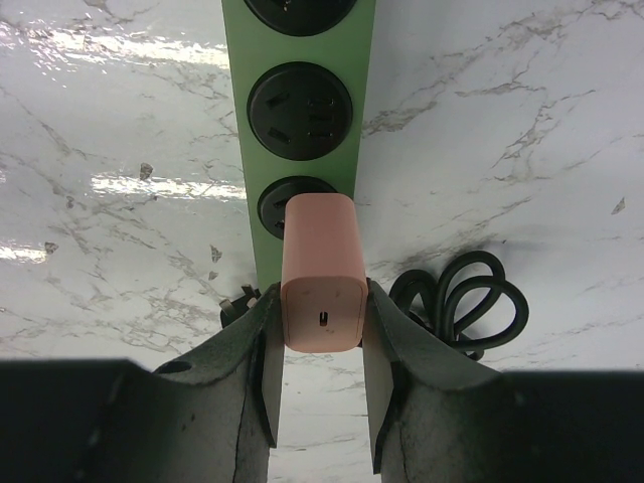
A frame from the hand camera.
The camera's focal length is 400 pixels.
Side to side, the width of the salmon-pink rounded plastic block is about 1.0 inches.
